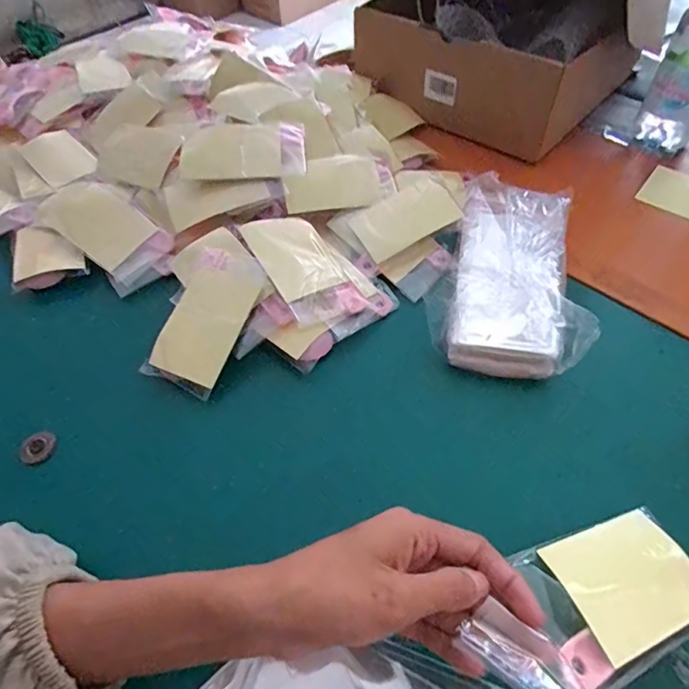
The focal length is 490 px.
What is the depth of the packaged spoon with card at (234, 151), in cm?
45.4
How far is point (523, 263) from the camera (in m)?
0.399
